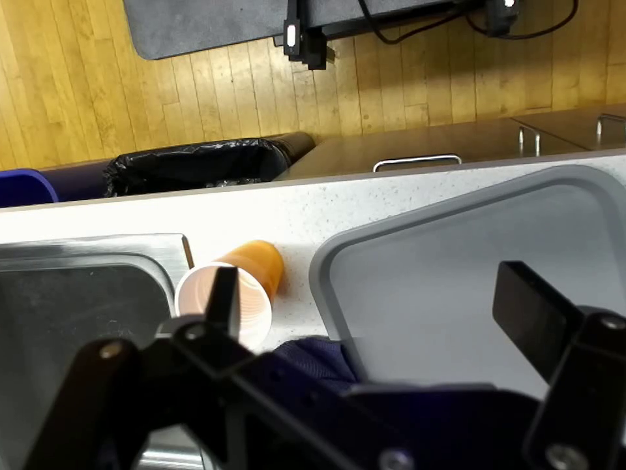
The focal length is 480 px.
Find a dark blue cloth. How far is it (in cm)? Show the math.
Pixel: (315, 353)
Endpoints: (295, 340), (356, 379)
Size in the image = √((356 - 295)² + (379 - 340)²) = 72 px
Physical size ≈ 7.9 cm
Depth = focal length · physical size / size in the image = 480 · 7.9 / 72 = 52.7 cm
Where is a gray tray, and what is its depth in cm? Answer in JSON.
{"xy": [402, 273], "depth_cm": 49.9}
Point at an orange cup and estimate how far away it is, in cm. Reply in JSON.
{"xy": [257, 260], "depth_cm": 47.4}
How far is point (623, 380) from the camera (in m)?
0.086
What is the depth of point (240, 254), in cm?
47.6
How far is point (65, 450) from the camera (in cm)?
7.9
